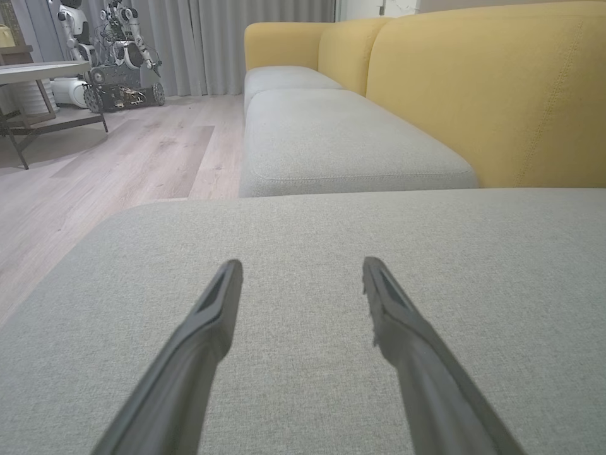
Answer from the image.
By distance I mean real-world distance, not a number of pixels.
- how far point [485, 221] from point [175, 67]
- about 373.5 centimetres
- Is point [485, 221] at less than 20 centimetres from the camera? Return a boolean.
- false
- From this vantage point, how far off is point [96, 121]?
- about 211.2 centimetres
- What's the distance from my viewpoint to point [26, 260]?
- about 94.1 centimetres
